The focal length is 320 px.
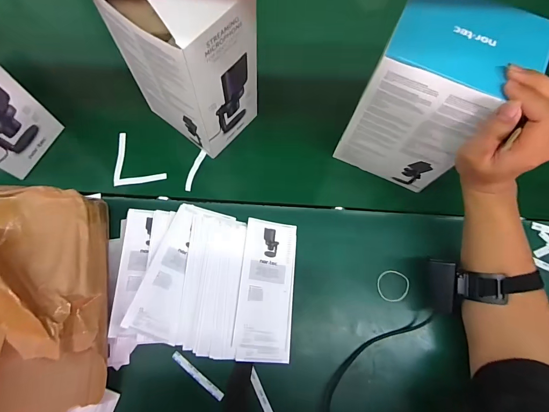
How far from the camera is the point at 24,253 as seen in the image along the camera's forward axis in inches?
14.76

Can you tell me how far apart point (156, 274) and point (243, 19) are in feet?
1.101

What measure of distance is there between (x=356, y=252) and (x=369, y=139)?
0.552 ft

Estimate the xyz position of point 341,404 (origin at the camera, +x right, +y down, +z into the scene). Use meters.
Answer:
(0.089, 0.265, 0.419)

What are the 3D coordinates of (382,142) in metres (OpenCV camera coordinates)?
(0.148, -0.086, 0.450)

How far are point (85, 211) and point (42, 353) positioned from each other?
17.1 centimetres

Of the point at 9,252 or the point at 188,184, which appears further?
the point at 188,184

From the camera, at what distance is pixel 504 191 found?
36.6cm

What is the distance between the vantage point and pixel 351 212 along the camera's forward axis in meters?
0.516

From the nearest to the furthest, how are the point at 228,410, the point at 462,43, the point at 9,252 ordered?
the point at 462,43
the point at 9,252
the point at 228,410

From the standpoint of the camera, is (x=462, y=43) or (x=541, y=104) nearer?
(x=541, y=104)

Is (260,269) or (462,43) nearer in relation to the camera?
(462,43)

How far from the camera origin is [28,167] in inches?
20.56

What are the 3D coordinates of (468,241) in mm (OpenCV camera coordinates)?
(246, 46, 416)

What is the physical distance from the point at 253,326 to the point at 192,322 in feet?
0.277

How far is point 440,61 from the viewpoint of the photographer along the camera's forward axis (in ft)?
1.089

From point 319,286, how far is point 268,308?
8.4 centimetres

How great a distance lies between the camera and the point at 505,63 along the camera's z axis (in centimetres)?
32.7

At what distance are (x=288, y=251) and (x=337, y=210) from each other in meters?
0.104

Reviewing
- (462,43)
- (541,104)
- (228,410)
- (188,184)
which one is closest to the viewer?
(541,104)

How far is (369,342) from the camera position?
44.5cm

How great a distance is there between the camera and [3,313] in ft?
1.114

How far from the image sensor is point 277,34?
0.690 metres
